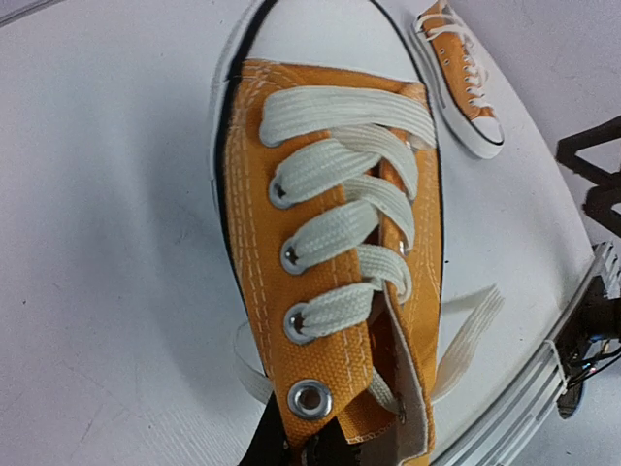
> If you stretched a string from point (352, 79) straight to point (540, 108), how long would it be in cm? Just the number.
61.7
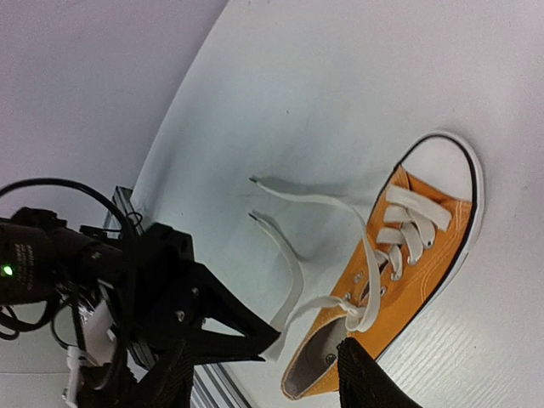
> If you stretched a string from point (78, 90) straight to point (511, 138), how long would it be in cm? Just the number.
67.8
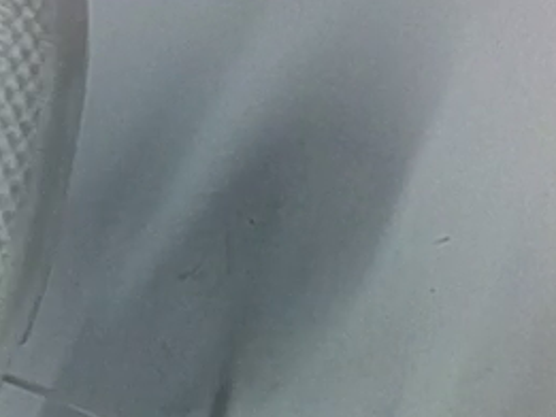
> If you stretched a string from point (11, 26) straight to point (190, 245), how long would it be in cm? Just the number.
24.0
